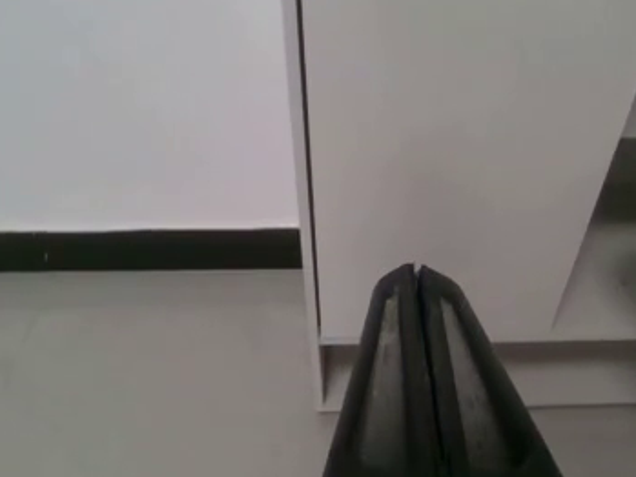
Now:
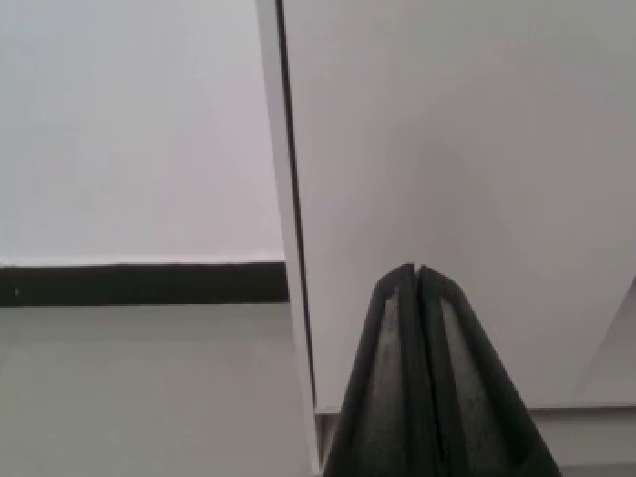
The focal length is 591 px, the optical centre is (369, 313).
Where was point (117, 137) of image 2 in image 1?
[146, 109]
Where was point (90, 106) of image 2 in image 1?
[123, 81]
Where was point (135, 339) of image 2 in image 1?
[155, 298]
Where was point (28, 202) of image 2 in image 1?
[62, 171]
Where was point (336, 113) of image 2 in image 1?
[349, 56]
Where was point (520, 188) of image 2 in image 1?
[497, 125]
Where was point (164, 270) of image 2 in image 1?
[183, 235]
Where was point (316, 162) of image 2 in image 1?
[332, 99]
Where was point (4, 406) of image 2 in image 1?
[37, 356]
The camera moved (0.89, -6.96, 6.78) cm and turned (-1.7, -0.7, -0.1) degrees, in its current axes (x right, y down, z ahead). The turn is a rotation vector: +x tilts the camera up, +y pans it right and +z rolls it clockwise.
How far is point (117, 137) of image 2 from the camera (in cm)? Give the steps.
Match in image 1: (146, 109)
Lens distortion: small
Without the rotation = (146, 109) rotated by (1.7, 0.7, 0.1) degrees = (152, 90)
Parallax in y = 90 − 137 = -47 px
Pixels from centre = 90 − 313 = -223 px
Depth = (focal length × move down − pixels from centre × move ahead) / parallax = (591 × (-6.96) − (-223) × 6.78) / (-47) = (-4113.36 − (-1511.94)) / (-47) = -2601.42 / (-47) = 55.3 cm
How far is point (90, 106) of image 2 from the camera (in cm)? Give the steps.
Match in image 1: (123, 81)
Lens distortion: small
Without the rotation = (123, 81) rotated by (1.7, 0.7, 0.1) degrees = (129, 61)
Parallax in y = 61 − 106 = -45 px
Pixels from centre = 61 − 313 = -252 px
Depth = (focal length × move down − pixels from centre × move ahead) / parallax = (591 × (-6.96) − (-252) × 6.78) / (-45) = (-4113.36 − (-1708.56)) / (-45) = -2404.8 / (-45) = 53.4 cm
